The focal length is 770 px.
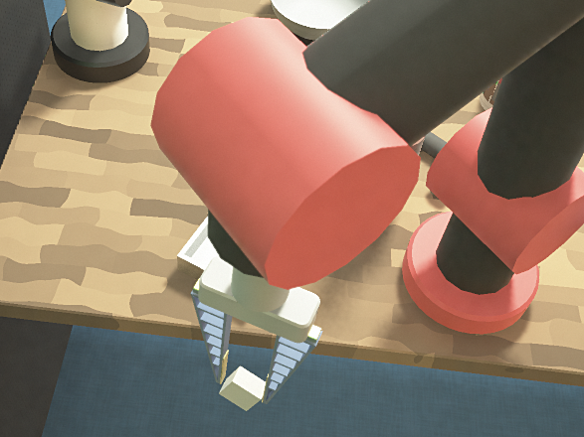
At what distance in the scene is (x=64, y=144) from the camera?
928mm

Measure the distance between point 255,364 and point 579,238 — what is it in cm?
87.9

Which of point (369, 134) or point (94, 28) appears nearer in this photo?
point (369, 134)

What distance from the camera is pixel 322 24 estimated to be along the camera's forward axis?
3.606ft

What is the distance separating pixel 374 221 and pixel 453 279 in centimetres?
38.3

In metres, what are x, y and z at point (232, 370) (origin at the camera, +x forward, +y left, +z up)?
(1.621, 0.126, -0.323)

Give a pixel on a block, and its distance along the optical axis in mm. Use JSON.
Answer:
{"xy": [243, 388], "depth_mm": 659}

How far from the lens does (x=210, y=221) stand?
48.0 cm

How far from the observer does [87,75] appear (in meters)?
0.980

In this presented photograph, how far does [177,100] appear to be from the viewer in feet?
1.411

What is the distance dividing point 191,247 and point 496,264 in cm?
31.7

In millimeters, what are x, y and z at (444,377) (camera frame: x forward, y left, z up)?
(1661, -326, -342)

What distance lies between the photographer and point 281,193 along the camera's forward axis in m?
0.388

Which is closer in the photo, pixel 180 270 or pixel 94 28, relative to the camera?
pixel 180 270

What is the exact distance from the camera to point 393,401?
161.6 cm

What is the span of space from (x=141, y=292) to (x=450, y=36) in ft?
1.637

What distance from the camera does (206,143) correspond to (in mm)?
417
